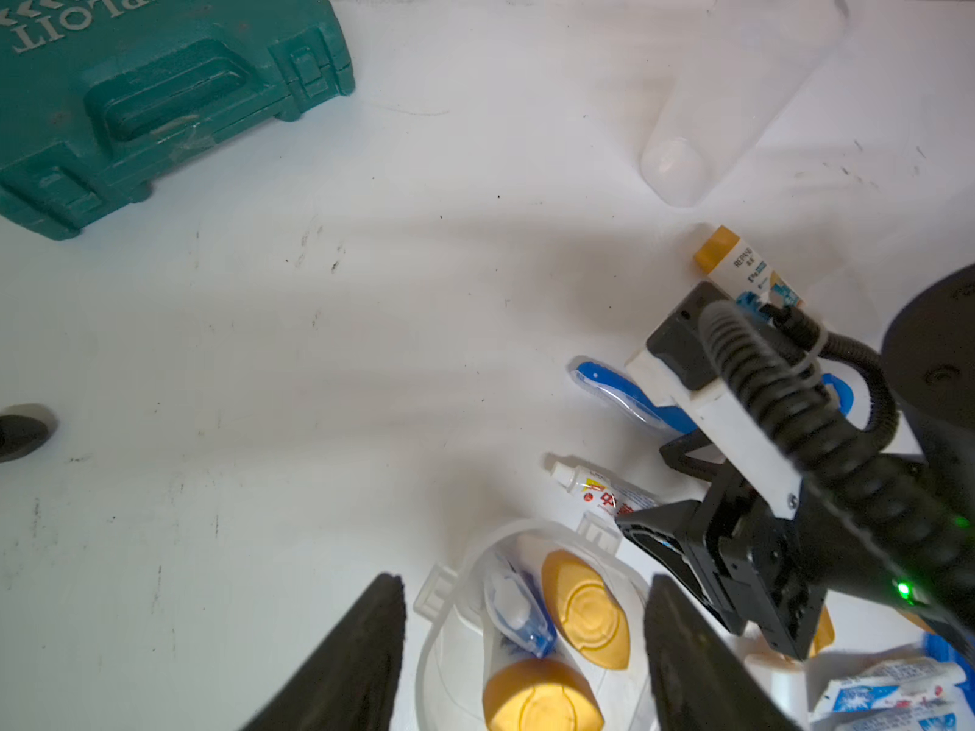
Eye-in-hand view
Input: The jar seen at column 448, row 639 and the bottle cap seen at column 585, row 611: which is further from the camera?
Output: the jar
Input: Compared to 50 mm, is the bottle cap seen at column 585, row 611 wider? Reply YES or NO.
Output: NO
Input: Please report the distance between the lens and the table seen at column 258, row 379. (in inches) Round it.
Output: about 11 in
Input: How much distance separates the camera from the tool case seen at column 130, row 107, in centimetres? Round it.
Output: about 27 cm
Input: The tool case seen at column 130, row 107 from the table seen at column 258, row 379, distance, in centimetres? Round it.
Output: about 19 cm
